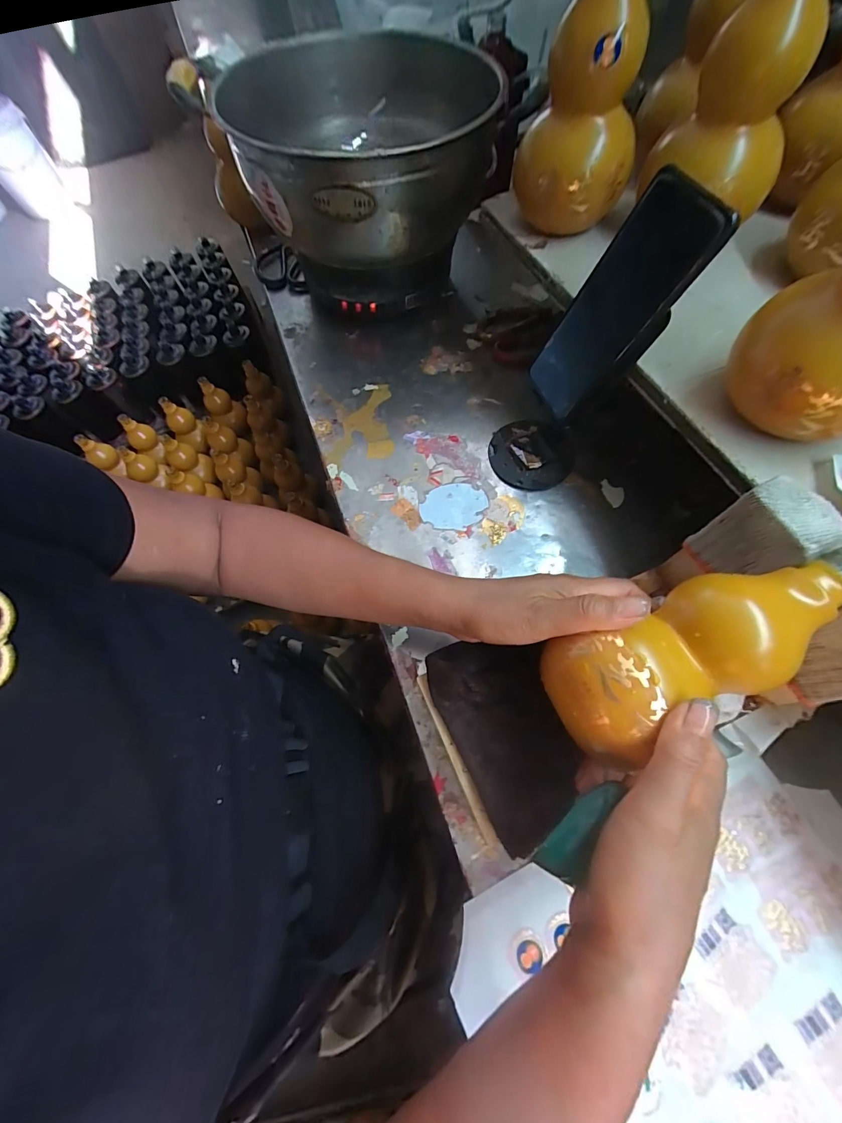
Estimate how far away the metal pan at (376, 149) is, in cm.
45.9
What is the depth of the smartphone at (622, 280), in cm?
31.3
